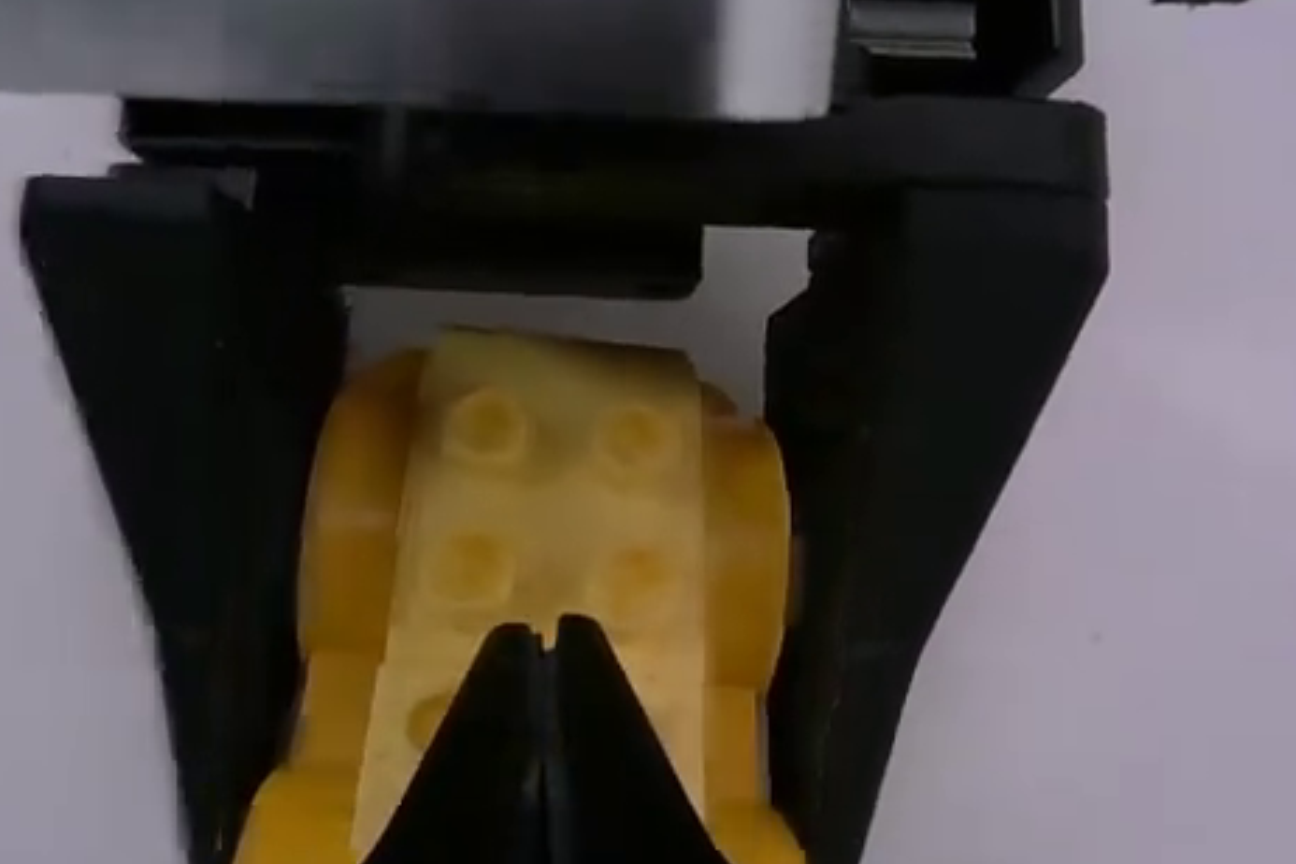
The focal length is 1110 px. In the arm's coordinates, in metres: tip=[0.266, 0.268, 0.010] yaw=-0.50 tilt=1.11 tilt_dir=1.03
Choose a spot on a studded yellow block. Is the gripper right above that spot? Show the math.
Studded yellow block: at (500, 478)
Going straight down, the gripper lands at: (517, 814)
Error right in the image ≈ -0.005 m
Error up in the image ≈ 0.019 m
Image right, in the arm's axes = (cos(yaw), sin(yaw)) = (cos(-0.50), sin(-0.50)) = (0.878, -0.479)
Image up, in the arm's axes = (-sin(yaw), cos(yaw)) = (0.479, 0.878)
Move = error right × image right + error up × image up = -0.005 × (0.878, -0.479) + 0.019 × (0.479, 0.878) = (0.005, 0.019) m
New position = tip + move = (0.266, 0.268) + (0.005, 0.019) = (0.271, 0.287) m
Distance to move = √(0.005² + 0.019²) = 0.01965 m
Lined up (within 0.02 m)? 0.01965 < 0.02, so yes
